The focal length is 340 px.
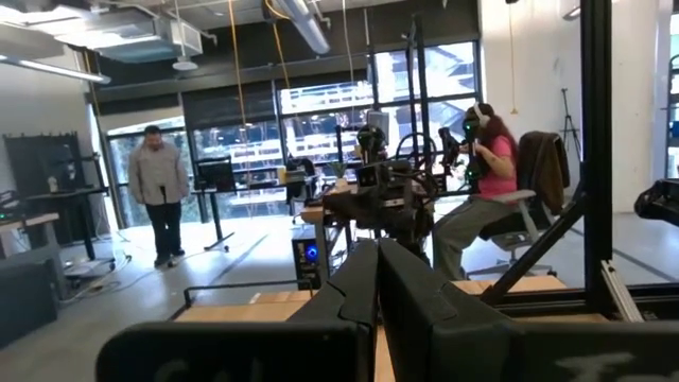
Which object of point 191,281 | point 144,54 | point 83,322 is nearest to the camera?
point 83,322

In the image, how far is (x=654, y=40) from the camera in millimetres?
3615

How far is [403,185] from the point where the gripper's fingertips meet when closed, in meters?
0.450

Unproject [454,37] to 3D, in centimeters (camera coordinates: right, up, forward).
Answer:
(139.1, 195.0, 425.5)

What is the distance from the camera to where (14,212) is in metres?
3.016

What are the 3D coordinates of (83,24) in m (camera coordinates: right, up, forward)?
(-2.839, 1.850, 3.713)

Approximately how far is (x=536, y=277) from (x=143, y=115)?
499.9 centimetres

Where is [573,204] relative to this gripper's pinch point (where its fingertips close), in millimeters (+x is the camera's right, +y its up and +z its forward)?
(430, 0, 540)

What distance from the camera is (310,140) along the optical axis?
4.462 m

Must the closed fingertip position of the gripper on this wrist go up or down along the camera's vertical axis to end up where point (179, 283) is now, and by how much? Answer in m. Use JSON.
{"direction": "down", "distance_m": 0.812}

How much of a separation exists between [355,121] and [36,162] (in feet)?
11.328

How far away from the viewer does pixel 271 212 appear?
4442mm

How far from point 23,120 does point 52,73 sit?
0.716 m

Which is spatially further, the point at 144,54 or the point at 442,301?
the point at 144,54

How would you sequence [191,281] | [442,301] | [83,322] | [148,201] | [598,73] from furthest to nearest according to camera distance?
[148,201]
[191,281]
[83,322]
[598,73]
[442,301]

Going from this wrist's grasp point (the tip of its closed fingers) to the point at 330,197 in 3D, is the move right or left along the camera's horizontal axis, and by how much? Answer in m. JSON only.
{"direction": "left", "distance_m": 0.030}

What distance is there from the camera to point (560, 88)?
3.932m

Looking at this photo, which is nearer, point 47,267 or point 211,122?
point 47,267

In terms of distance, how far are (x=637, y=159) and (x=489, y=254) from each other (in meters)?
2.295

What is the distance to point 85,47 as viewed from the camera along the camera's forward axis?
3.997m

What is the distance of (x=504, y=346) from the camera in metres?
0.037

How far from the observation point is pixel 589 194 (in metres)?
0.637

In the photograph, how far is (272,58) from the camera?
4.406 metres

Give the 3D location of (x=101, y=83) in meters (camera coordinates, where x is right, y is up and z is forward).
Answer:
(-3.217, 1.476, 4.523)

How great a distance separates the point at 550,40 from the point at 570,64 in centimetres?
35.3

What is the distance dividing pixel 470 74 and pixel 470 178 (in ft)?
8.716
